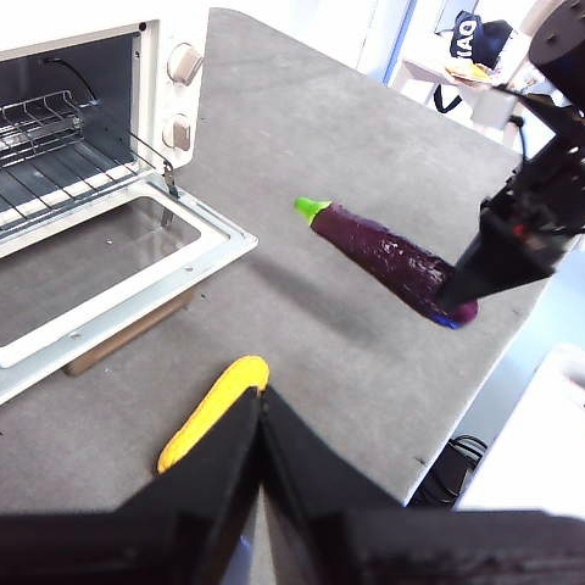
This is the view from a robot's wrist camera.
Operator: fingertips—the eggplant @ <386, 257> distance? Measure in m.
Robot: About 0.334 meters from the eggplant @ <386, 257>.
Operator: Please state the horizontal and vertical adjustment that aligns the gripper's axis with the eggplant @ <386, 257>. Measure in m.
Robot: The gripper should go 0.100 meters to the right and 0.055 meters down.
